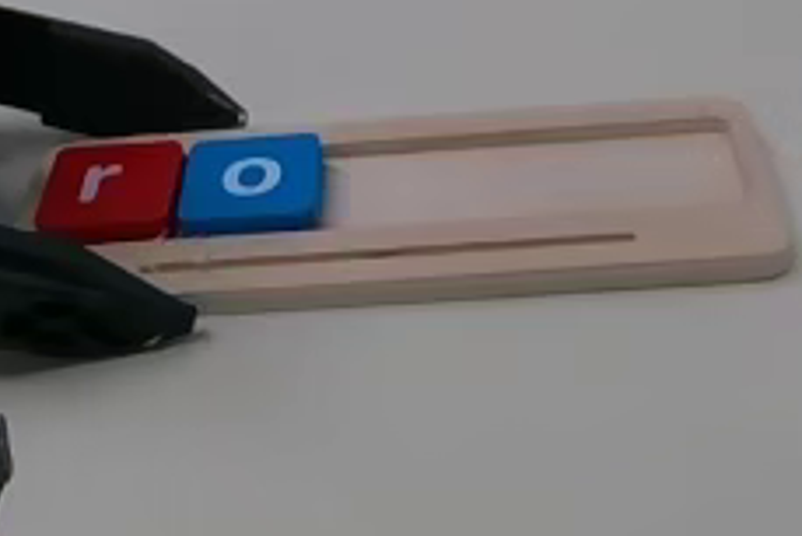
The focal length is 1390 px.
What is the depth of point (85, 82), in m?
0.336
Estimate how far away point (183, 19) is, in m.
0.389
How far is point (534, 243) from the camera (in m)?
0.294
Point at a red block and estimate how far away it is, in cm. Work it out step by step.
Pixel: (113, 190)
Opposite edges: (43, 192), (176, 192)
Span in the image = 176 - 43 = 133 px
True span: about 3.2 cm
Depth = focal length * true span / span in the image = 1390 * 3.2 / 133 = 33.4 cm
